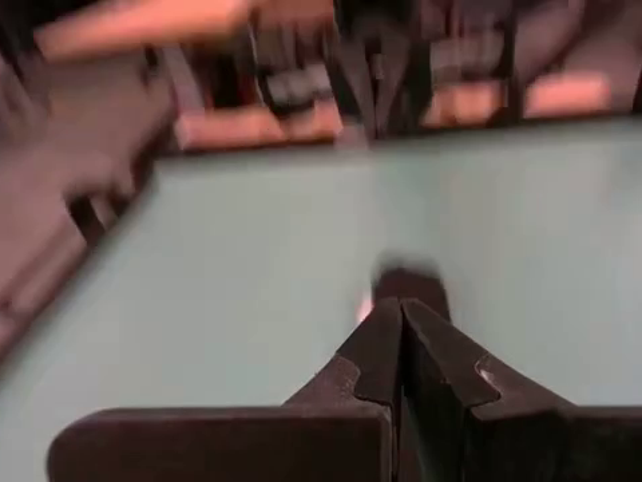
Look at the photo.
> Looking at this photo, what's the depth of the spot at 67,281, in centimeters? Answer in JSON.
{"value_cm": 51.2}
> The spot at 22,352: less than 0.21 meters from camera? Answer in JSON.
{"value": false}
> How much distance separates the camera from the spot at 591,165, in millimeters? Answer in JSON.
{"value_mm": 520}
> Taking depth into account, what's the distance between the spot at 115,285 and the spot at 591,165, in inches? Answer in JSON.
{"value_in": 23.1}
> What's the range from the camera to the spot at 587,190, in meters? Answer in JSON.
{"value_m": 0.483}
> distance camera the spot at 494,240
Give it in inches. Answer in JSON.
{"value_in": 17.6}
